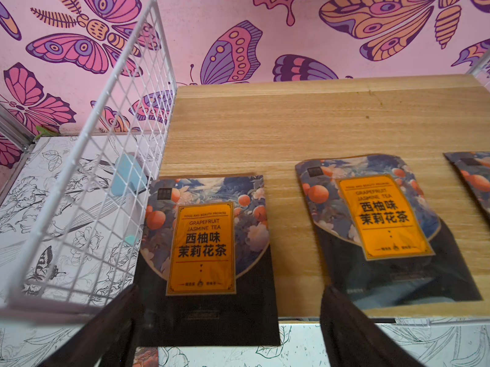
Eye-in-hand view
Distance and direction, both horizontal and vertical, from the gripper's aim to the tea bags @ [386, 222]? Right by 9.6 cm, then up by 0.9 cm
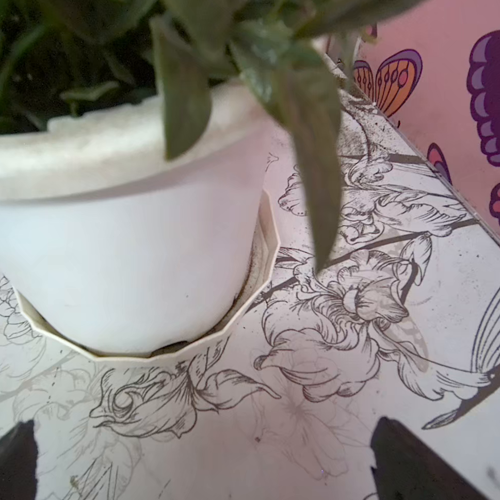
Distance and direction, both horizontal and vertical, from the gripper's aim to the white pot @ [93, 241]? Left by 3.3 cm, then up by 4.4 cm
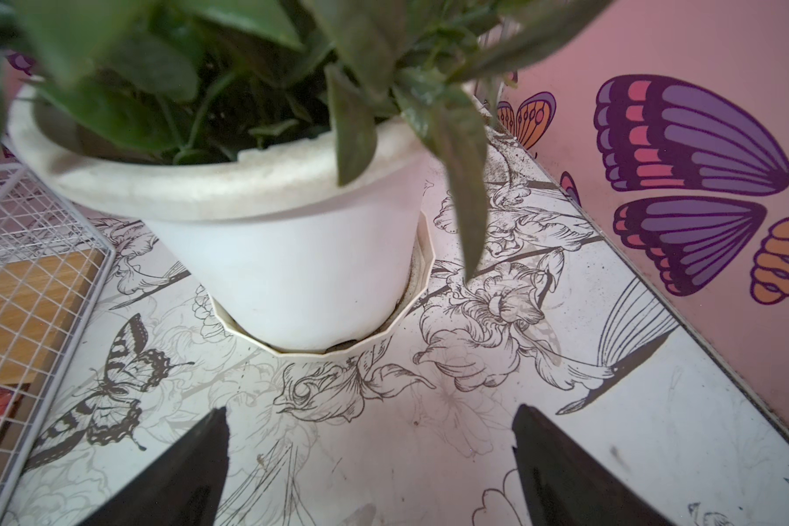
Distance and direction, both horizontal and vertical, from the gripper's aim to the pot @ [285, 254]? Left by 3.0 cm, then up by 4.4 cm
